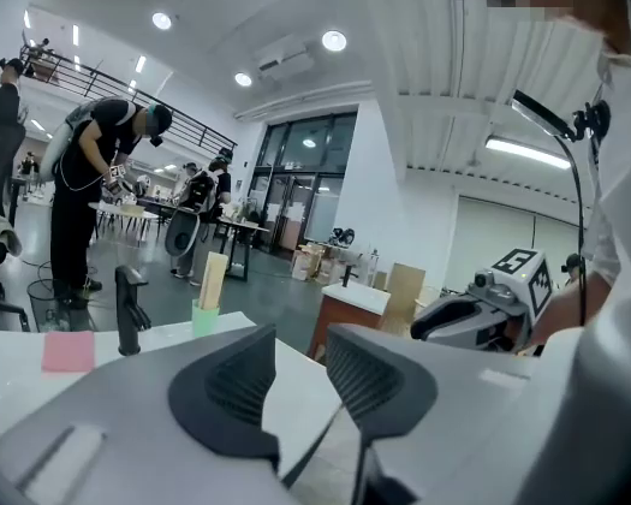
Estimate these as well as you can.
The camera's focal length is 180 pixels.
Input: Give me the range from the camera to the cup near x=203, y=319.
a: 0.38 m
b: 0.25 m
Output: a
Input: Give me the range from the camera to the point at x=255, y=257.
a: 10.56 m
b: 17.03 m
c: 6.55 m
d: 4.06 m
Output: d
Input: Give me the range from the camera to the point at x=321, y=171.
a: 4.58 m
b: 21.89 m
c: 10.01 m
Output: a
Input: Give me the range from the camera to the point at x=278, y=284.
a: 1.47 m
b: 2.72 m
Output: b
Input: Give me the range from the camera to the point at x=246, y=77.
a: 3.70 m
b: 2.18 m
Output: a
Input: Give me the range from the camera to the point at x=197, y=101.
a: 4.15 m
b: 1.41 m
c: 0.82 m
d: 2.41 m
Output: a
